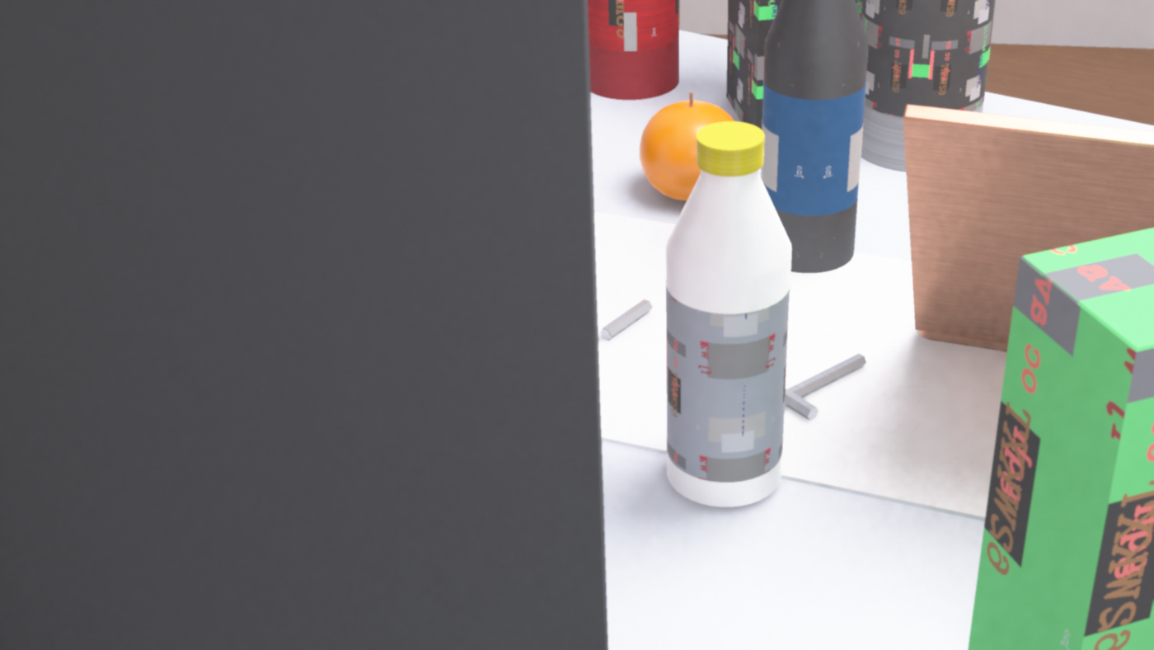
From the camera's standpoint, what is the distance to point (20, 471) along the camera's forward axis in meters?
0.473

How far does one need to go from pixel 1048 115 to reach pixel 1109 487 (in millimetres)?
664

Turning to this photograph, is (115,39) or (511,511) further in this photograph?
(511,511)

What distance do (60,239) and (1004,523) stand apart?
0.373 m

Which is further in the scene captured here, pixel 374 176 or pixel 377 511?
pixel 377 511

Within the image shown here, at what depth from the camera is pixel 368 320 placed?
0.428 metres

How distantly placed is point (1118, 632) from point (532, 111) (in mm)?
327

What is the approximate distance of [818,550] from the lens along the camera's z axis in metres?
0.729

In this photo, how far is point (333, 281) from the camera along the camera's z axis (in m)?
0.423

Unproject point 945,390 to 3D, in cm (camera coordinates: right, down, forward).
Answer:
(20.0, 3.5, 83.5)

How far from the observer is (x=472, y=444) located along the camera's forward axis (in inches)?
17.56

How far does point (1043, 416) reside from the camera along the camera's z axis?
56.3 cm

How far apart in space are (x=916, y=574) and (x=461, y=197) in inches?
15.37

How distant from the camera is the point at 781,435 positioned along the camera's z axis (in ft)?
2.473

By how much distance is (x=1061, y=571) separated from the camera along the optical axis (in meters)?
0.573

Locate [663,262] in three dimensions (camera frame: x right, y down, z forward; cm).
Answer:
(5.4, -3.9, 96.5)

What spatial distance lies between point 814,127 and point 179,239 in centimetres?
54.2

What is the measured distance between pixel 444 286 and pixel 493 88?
0.061m

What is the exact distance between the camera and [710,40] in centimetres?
128.8

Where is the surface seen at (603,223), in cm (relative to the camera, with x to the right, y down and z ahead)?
(1.8, -6.7, 101.3)

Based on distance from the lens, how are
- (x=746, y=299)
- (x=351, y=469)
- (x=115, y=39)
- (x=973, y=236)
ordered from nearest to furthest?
(x=115, y=39) < (x=351, y=469) < (x=746, y=299) < (x=973, y=236)

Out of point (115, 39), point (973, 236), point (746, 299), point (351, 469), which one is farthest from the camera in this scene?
point (973, 236)

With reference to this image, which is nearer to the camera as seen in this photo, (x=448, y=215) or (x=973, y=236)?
(x=448, y=215)
